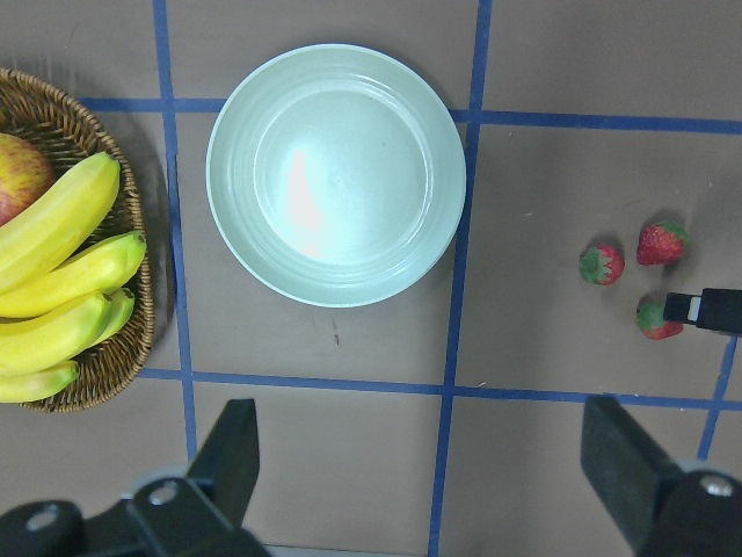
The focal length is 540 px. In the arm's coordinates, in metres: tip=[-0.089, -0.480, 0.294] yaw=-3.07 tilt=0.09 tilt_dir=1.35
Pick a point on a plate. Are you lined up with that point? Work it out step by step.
Plate: pixel (336, 171)
Where the gripper would land: (411, 223)
Gap right in the image ~ -0.058 m
Gap up in the image ~ 0.041 m
Image right, in the arm's axes = (cos(yaw), sin(yaw)) = (cos(-3.07), sin(-3.07)) = (-0.997, -0.072)
Image up, in the arm's axes = (-sin(yaw), cos(yaw)) = (0.072, -0.997)
Move = gap right * image right + gap up * image up = -0.058 * (-0.997, -0.072) + 0.041 * (0.072, -0.997) = (0.061, -0.037) m
Goal = tip + move = (-0.089, -0.480) + (0.061, -0.037) = (-0.028, -0.517) m
Distance to move = sqrt(0.061**2 + (-0.037)**2) = 0.071 m
Lined up (within 0.02 m)? 0.071 >= 0.02, so no
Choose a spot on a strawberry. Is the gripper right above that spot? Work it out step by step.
Strawberry: pixel (663, 240)
Where the gripper would land: (411, 223)
Gap right in the image ~ 0.190 m
Gap up in the image ~ -0.013 m
Image right, in the arm's axes = (cos(yaw), sin(yaw)) = (cos(-3.07), sin(-3.07)) = (-0.997, -0.072)
Image up, in the arm's axes = (-sin(yaw), cos(yaw)) = (0.072, -0.997)
Move = gap right * image right + gap up * image up = 0.190 * (-0.997, -0.072) + (-0.013) * (0.072, -0.997) = (-0.190, -0.001) m
Goal = tip + move = (-0.089, -0.480) + (-0.190, -0.001) = (-0.279, -0.481) m
Distance to move = sqrt((-0.190)**2 + (-0.001)**2) = 0.190 m
Lined up (within 0.02 m)? 0.190 >= 0.02, so no
